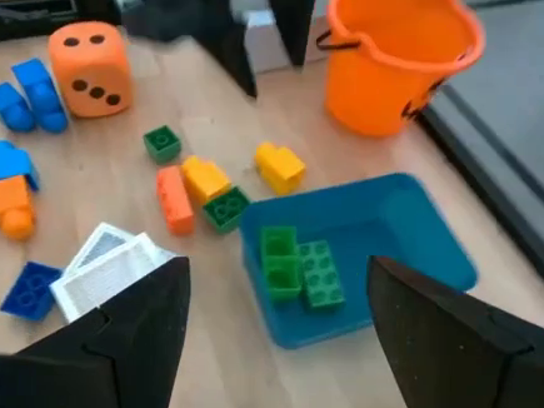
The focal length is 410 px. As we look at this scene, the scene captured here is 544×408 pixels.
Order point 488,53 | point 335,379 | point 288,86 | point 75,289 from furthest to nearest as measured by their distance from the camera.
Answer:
point 488,53, point 288,86, point 335,379, point 75,289

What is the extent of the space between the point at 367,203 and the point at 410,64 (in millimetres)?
141

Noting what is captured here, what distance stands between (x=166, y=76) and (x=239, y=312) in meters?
0.33

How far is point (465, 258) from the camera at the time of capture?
0.36 metres

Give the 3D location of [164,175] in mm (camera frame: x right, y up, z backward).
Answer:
(-110, 29, -402)

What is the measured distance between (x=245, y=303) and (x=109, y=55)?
29.9cm

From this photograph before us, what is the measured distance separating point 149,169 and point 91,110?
105 millimetres

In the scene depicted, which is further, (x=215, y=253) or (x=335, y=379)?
(x=215, y=253)

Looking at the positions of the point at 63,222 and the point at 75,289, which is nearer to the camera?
the point at 75,289

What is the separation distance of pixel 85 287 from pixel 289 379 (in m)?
0.19

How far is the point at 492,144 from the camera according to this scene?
182.5cm

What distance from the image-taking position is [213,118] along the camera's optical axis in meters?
0.50

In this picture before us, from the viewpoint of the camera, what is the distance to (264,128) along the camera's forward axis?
50.6 centimetres

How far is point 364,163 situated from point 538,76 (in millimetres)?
2155

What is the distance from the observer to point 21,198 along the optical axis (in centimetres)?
36.7

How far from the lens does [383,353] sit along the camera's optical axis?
1.223 ft

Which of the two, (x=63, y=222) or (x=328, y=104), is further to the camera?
(x=328, y=104)

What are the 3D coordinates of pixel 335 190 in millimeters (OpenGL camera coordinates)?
(60, 12, -391)

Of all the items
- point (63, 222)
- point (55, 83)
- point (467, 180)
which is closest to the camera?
point (63, 222)

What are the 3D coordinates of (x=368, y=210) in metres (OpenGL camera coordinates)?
(0.102, -0.007, -0.441)

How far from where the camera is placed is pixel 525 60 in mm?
2229

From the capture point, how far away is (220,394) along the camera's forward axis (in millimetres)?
331

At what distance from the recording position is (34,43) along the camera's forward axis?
1.745 feet
